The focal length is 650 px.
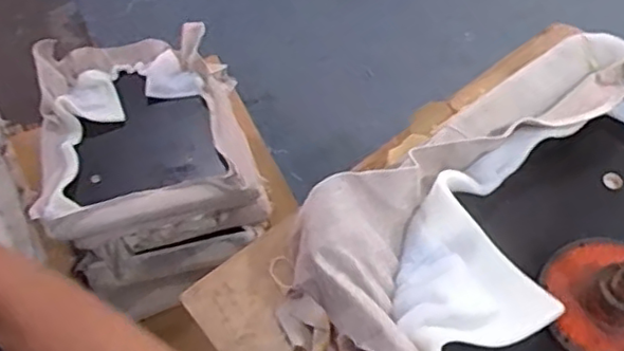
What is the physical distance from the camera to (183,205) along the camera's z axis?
1.529 meters

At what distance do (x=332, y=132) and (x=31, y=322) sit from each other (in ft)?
6.100

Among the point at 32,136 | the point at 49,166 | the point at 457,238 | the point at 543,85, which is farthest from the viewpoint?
the point at 32,136

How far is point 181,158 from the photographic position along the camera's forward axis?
157.2 centimetres

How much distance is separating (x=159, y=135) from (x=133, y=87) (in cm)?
17.3

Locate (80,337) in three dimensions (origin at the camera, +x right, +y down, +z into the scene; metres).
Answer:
(-0.164, 0.115, 0.463)

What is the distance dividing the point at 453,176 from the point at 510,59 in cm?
31.6

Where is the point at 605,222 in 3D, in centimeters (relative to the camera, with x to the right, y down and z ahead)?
(33.1, 5.3, 73.8)

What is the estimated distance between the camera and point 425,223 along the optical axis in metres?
0.697

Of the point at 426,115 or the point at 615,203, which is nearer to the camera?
the point at 615,203

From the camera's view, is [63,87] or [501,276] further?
[63,87]

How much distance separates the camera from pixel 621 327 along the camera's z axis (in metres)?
0.648

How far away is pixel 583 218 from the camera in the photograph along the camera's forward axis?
743 millimetres

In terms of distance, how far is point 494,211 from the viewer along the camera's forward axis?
0.753 m

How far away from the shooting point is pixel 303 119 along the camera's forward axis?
230.1 centimetres

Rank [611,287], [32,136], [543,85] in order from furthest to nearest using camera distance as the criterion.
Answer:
[32,136] > [543,85] > [611,287]

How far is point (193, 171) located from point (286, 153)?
702 millimetres

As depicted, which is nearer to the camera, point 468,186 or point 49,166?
point 468,186

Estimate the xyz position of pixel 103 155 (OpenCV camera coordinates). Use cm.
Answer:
(-50.8, -4.8, 158.9)

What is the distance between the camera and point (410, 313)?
24.69 inches

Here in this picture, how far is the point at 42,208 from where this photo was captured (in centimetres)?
144.3

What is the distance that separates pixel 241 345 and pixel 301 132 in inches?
61.85

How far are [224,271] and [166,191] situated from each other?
75.2 cm
